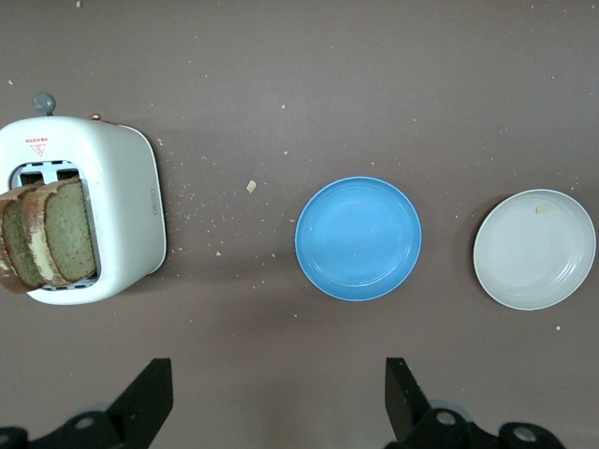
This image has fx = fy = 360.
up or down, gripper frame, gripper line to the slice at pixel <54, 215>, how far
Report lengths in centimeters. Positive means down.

-5.8

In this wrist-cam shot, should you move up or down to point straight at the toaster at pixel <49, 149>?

up

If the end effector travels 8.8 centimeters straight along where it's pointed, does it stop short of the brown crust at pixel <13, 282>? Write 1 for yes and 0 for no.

1

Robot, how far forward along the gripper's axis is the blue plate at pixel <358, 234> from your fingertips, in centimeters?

42.1

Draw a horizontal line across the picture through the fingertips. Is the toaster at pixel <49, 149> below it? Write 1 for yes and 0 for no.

0

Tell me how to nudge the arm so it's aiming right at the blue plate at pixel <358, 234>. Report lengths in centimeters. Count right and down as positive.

[10.0, -1.6]

